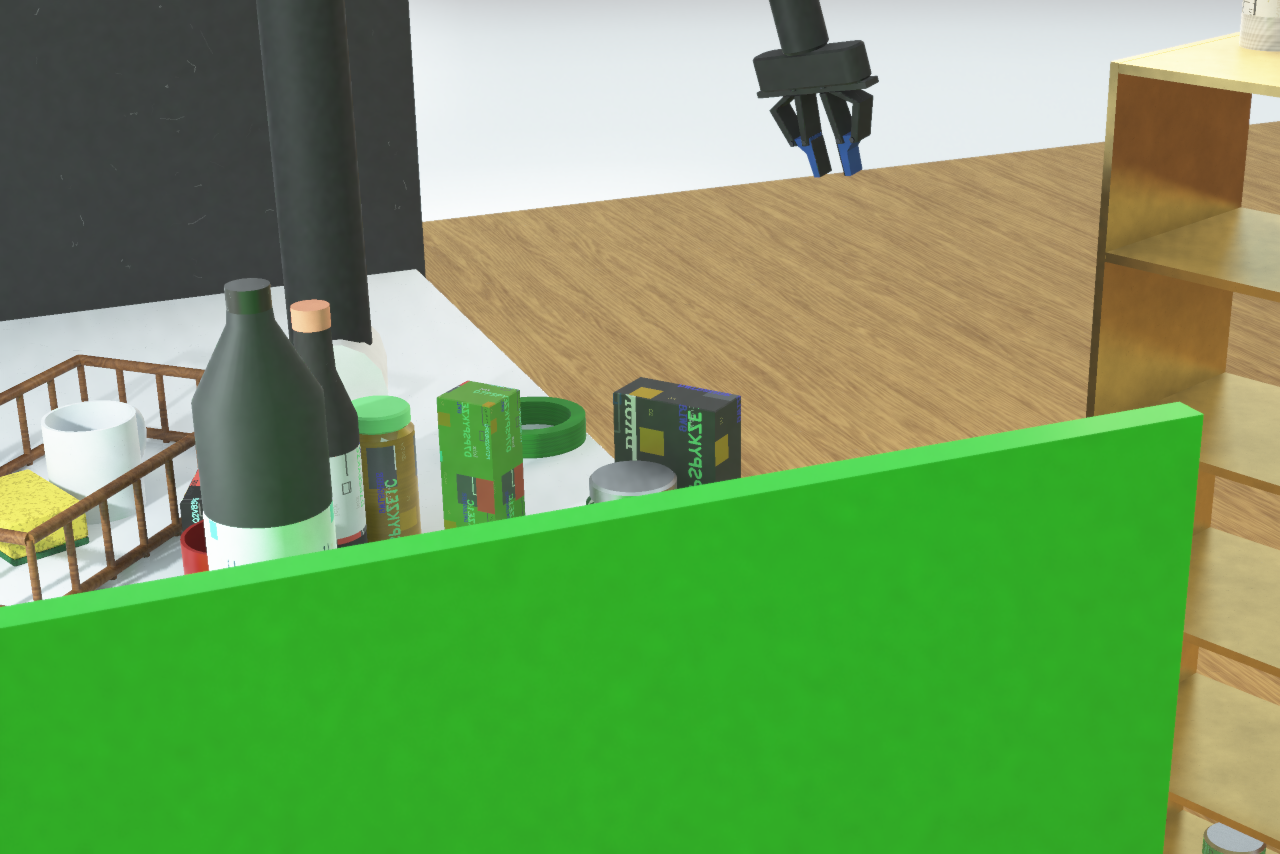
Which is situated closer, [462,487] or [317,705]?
[317,705]

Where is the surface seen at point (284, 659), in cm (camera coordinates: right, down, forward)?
(-15.2, 9.9, 82.0)

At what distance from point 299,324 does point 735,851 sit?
0.678 metres

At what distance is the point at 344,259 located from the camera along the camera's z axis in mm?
1609

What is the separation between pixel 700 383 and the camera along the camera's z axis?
463.1cm

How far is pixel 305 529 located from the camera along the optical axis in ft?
4.232

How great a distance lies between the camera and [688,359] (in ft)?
15.740

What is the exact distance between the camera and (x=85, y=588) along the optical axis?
5.022 feet

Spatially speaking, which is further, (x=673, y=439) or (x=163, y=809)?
(x=673, y=439)

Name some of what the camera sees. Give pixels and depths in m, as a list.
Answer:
- mug (95,451): 1.652 m
- jar (388,467): 1.571 m

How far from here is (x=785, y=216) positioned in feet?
19.899

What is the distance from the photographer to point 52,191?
7.211ft

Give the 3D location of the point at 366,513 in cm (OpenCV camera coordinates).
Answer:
(-22.6, 7.1, 158.5)

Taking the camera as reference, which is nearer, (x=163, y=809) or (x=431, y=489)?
(x=163, y=809)

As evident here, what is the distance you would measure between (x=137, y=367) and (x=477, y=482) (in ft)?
1.955

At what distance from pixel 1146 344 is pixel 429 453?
1052mm

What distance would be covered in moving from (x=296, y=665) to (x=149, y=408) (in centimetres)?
118.0

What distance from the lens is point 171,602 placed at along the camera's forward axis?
0.792 meters
